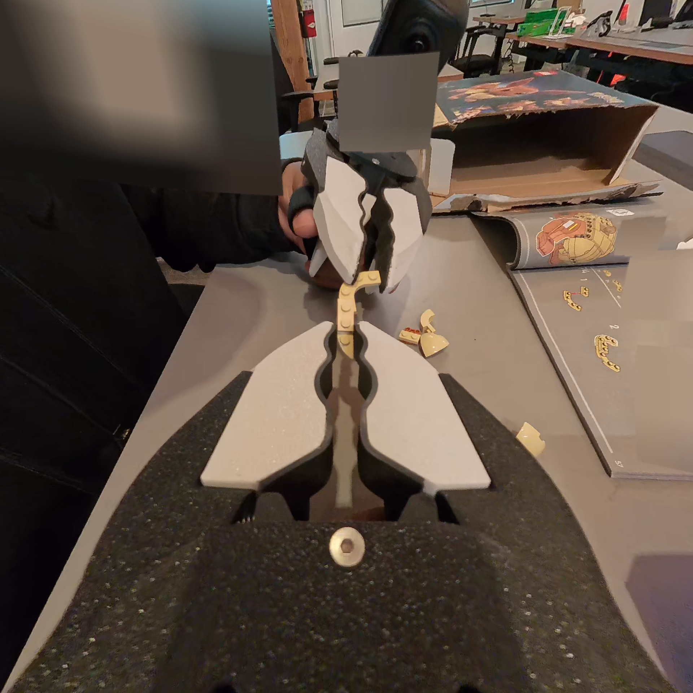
[request] How far does the point at 4,266 lie from the point of view of this shot?
[reply] Approximately 15.4 centimetres
[request] How far does the torn cardboard box at 544,131 lie from the point of view of this shot?
[reply] Approximately 50.5 centimetres
[request] How far does the open instruction booklet at 585,356 lie from the point of view of this shot?
[reply] Approximately 20.7 centimetres
[request] How far does the tan studded strip at 345,313 lie from the point of view of this shot?
[reply] Approximately 14.3 centimetres
[request] How far does the point at 623,26 lie from the point of view of this shot?
[reply] Approximately 209.9 centimetres
[request] How far does the point at 45,305 lie from the point of view of this shot?
[reply] Approximately 16.9 centimetres
[request] How far away from the viewer does the point at 547,410 sit?
[reply] Approximately 18.8 centimetres
[request] Which sits closer to the camera, the point at 419,447 or the point at 237,242, in this frame?
[reply] The point at 419,447
